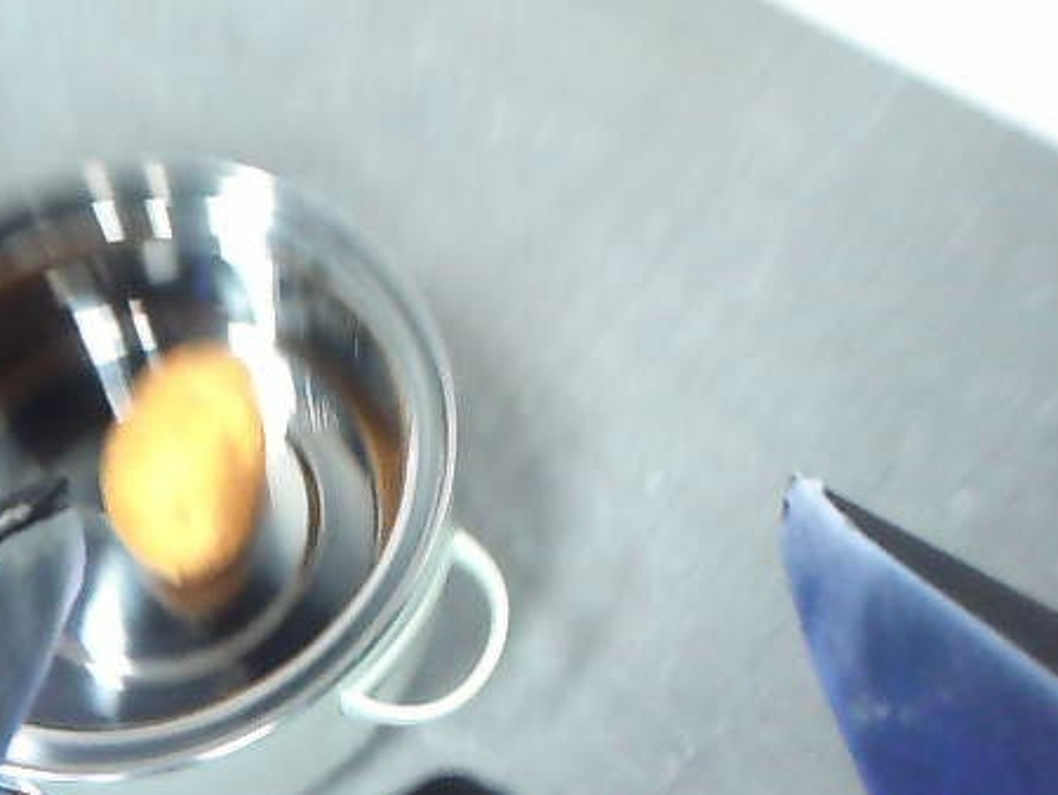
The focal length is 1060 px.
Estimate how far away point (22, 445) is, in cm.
48.1
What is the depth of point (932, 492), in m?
0.55
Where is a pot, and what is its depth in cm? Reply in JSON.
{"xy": [424, 441], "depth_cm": 39.3}
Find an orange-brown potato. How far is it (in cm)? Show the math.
Pixel: (182, 462)
Edge pixels: (101, 449), (270, 502)
Apparent size = sqrt((270 - 101)**2 + (502 - 449)**2) = 177 px
Physical size ~ 7.2 cm
Depth = focal length * physical size / apparent size = 1060 * 7.2 / 177 = 43.1 cm
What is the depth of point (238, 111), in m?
0.66
